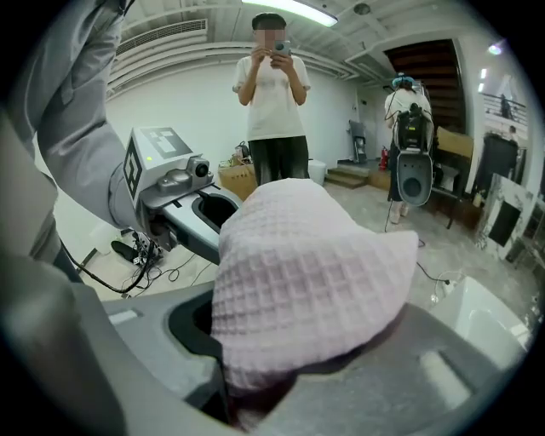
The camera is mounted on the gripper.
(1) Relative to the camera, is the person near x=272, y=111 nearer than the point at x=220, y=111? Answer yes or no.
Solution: yes
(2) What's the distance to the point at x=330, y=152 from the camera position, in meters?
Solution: about 2.724 meters
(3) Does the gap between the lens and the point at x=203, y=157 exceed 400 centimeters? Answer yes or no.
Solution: no
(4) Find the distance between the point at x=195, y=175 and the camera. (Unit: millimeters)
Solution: about 138 millimeters
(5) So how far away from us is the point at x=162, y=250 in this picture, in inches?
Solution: about 46.5 inches
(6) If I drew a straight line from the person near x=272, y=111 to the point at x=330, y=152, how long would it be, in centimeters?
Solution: about 271.6 centimeters
